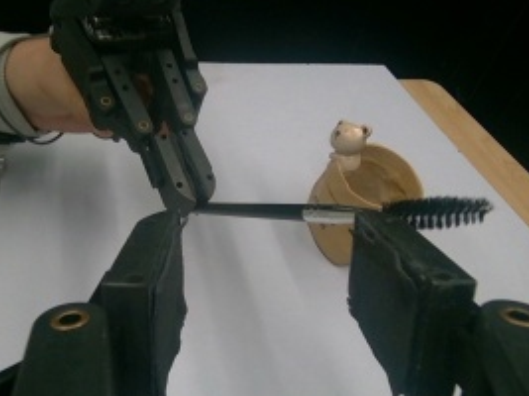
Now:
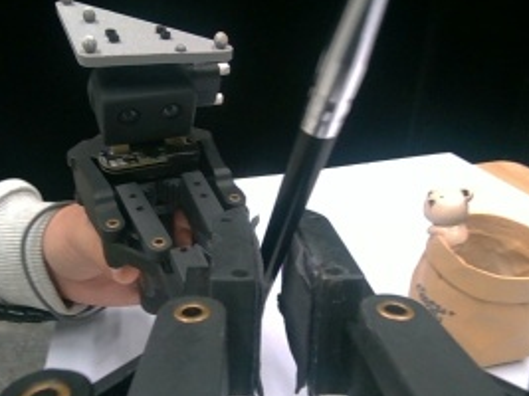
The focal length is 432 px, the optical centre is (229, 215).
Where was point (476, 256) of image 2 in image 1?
[365, 178]
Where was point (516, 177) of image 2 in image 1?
[431, 99]
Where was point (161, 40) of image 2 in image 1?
out of view
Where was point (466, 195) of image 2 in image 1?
[365, 132]
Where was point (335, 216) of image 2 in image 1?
[266, 117]
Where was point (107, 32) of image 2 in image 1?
out of view
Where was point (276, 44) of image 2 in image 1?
out of view
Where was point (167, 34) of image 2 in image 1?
out of view
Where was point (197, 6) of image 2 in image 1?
out of view
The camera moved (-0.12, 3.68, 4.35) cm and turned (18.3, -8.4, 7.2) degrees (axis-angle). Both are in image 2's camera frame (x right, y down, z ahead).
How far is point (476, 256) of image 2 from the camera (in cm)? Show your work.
Same point in image 1: (365, 178)
Lens distortion: small
Without the rotation = (365, 178) rotated by (-18.3, 8.4, -7.2) degrees = (445, 297)
Disparity in y = 297 − 256 = 41 px
Pixels from centre = 297 − 215 = 82 px
Depth = (focal length × move down − pixels from centre × move ahead) ÷ disparity = (432 × 3.68 − 82 × 4.35) ÷ 41 = (1589.76 − 356.7) ÷ 41 = 1233.06 ÷ 41 = 30.1 cm
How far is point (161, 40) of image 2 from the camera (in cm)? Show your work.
Same point in image 1: out of view, so can't triangulate
Depth by eye ≈ 18.4 cm
